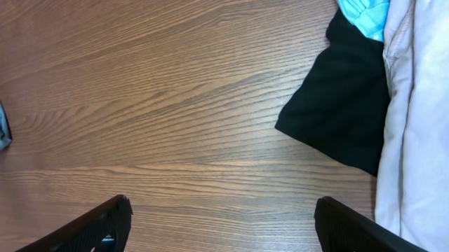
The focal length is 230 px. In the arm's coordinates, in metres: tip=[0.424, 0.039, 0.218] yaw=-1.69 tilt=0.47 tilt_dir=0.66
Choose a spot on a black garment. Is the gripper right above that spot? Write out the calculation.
Black garment: pixel (332, 114)
Spot straight below the gripper: (279, 135)
Gap right in the image ≈ 0.062 m
Gap up in the image ≈ 0.031 m
Image right, in the arm's axes = (cos(yaw), sin(yaw)) = (cos(-1.69), sin(-1.69)) = (-0.119, -0.993)
Image up, in the arm's axes = (-sin(yaw), cos(yaw)) = (0.993, -0.119)
Move = gap right * image right + gap up * image up = 0.062 * (-0.119, -0.993) + 0.031 * (0.993, -0.119) = (0.023, -0.065) m
New position = tip + move = (0.424, 0.039) + (0.023, -0.065) = (0.447, -0.026) m
Length of the move = sqrt(0.023^2 + (-0.065)^2) = 0.069 m
Lined up (within 0.02 m)? 0.069 >= 0.02, so no
